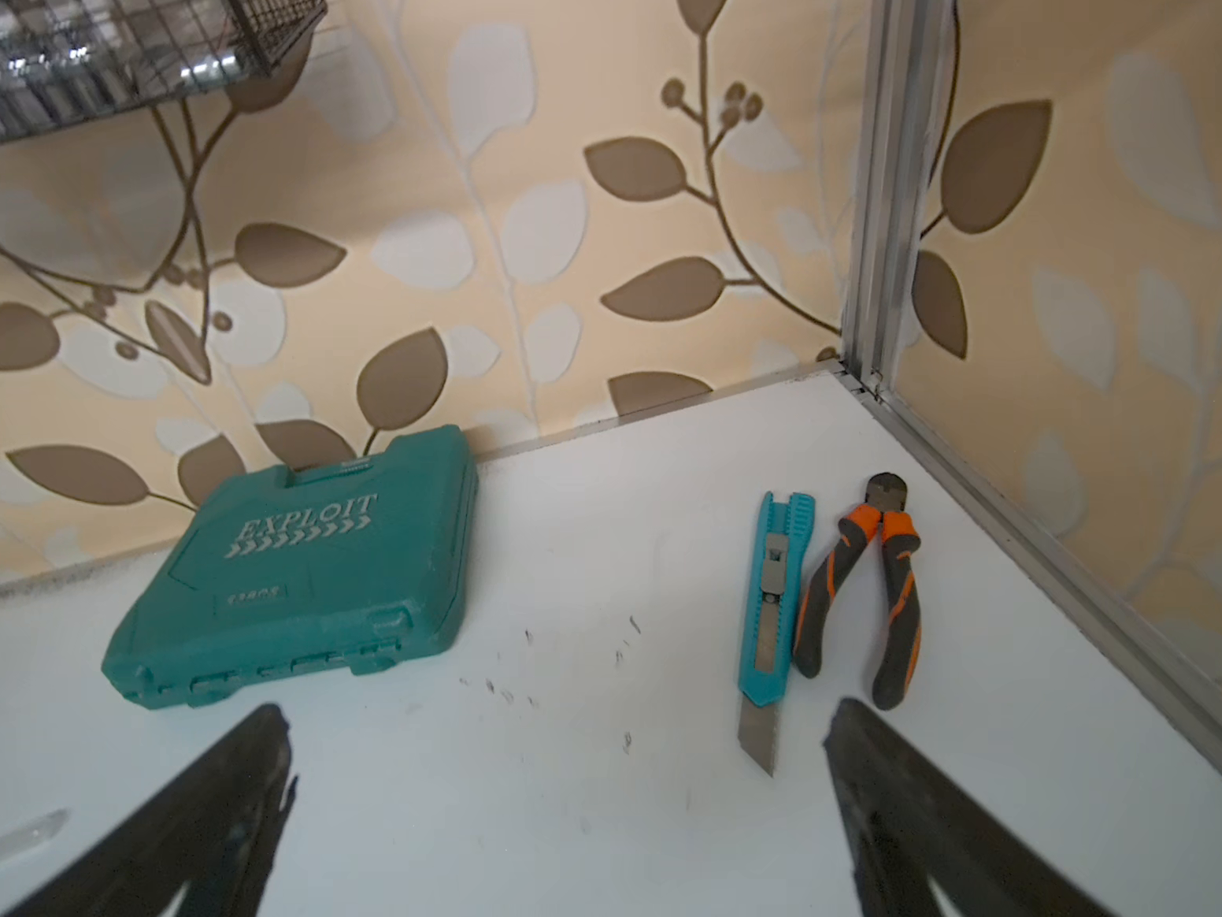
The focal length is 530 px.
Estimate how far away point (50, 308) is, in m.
0.437
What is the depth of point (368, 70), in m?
0.372
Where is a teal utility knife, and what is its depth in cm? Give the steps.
Position in the image: (783, 531)
Endpoints: (749, 756), (789, 499)
Span in pixels = √((789 − 749)² + (756 − 499)²) = 260 px
Actual span ≈ 16.7 cm
Depth = focal length × actual span ÷ span in pixels = 530 × 16.7 ÷ 260 = 34.0 cm
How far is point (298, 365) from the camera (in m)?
0.482
